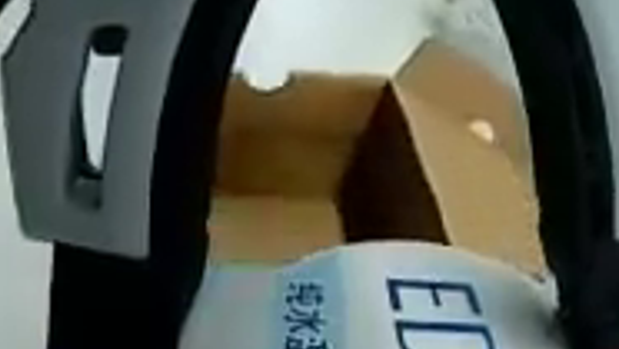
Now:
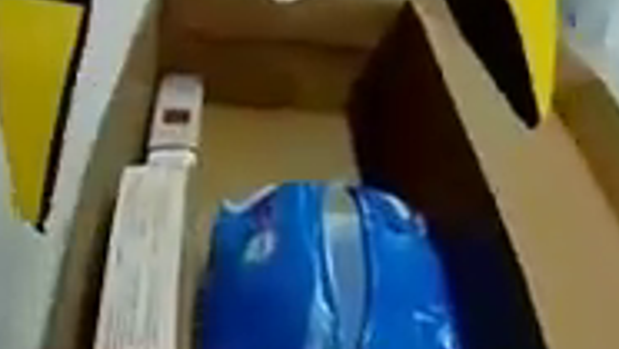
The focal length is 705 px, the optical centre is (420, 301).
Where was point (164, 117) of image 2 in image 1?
hidden
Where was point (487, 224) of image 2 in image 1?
hidden
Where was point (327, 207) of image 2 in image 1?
hidden
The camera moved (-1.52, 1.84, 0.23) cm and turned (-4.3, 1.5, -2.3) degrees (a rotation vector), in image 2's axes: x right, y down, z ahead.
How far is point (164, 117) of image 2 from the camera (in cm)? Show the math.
In image 1: hidden, so can't triangulate
Estimated depth ≈ 35.7 cm
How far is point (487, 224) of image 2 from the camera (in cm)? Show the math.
In image 1: hidden, so can't triangulate
Estimated depth ≈ 27.6 cm
